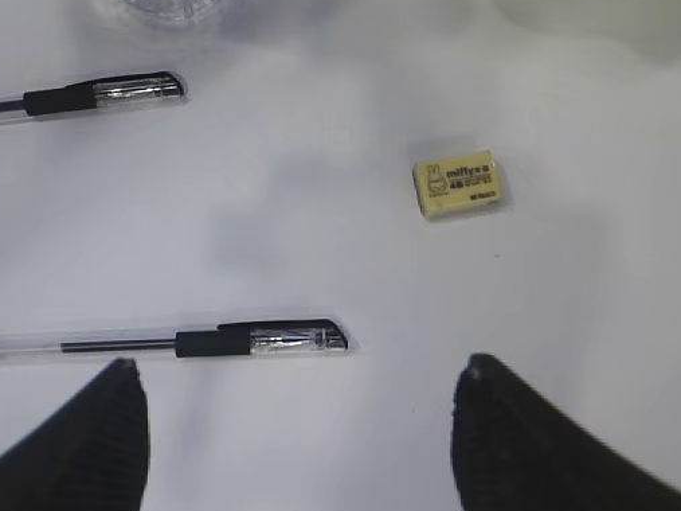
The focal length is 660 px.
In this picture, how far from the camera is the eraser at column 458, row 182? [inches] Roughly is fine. ~11 inches
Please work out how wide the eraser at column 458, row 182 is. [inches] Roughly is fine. ~1 inch
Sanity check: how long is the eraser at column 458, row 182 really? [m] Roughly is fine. ~0.03 metres
